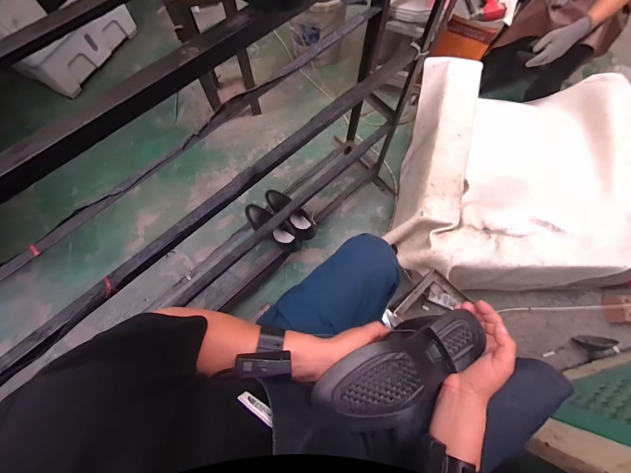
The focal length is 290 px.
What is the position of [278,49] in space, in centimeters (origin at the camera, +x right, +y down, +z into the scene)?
(-21.6, -108.9, 170.5)

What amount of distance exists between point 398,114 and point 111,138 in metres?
1.33

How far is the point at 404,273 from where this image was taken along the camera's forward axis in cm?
129.0

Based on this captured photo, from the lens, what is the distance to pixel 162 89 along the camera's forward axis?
1.173ft

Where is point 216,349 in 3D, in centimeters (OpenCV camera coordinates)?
(-13.1, 14.9, 38.6)

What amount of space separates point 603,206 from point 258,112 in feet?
4.96

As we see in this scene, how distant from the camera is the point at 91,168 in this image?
1.39 meters

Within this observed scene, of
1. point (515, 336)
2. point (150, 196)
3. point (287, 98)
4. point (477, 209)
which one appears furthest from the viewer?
point (287, 98)

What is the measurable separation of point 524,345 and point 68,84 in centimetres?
246.6

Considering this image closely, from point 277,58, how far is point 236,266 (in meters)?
1.26

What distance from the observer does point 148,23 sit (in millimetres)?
1726

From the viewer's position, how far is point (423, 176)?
1.08 m

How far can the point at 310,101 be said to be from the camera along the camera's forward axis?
1579 mm

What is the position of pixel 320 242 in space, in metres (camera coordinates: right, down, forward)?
(0.022, 0.028, 1.338)

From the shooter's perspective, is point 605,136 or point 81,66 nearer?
point 605,136

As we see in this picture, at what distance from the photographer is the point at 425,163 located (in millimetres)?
1106

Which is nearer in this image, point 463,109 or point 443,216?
point 443,216

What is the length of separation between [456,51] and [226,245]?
1.38 meters

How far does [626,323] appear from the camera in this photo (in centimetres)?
121.4

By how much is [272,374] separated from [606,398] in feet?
3.23

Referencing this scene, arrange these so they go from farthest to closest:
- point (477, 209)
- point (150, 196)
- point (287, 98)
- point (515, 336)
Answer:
point (287, 98)
point (150, 196)
point (515, 336)
point (477, 209)

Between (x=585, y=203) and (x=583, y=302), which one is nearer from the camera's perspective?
(x=585, y=203)

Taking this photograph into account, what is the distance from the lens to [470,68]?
121.0 centimetres
